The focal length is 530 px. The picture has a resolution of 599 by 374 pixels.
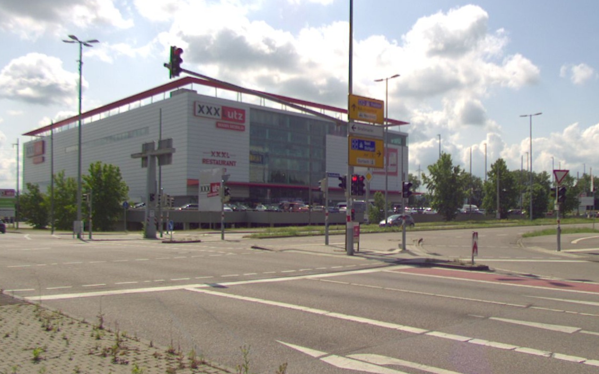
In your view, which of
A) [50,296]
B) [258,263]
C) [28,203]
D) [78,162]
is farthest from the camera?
[28,203]

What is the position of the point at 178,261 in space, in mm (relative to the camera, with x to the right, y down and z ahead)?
(-4004, 2444, 18353)

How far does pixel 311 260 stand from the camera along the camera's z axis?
745 inches

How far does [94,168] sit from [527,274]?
5773 centimetres

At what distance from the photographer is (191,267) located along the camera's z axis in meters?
16.2

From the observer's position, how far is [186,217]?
201 ft

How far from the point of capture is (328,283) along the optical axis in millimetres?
12149

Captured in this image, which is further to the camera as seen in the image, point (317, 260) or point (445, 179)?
point (445, 179)

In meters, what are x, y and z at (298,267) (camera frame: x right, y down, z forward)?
(0.01, 2.37, 15.98)

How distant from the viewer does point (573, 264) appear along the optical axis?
18.4m

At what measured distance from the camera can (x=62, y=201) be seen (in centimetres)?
7259

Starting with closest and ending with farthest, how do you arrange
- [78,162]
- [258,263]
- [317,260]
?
[258,263], [317,260], [78,162]

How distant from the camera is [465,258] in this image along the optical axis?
2006cm

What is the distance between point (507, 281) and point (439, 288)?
9.52 ft

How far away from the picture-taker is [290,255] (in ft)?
69.3

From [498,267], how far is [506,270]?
1.05 m

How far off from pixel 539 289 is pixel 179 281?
8.17m

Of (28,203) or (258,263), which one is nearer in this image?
(258,263)

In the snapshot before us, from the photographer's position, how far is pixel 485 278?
13.7 m

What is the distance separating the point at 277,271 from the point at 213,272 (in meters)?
1.74

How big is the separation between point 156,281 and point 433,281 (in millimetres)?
6578

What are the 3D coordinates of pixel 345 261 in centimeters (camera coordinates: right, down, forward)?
(164, 255, 1838)

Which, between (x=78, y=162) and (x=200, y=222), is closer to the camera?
(x=78, y=162)
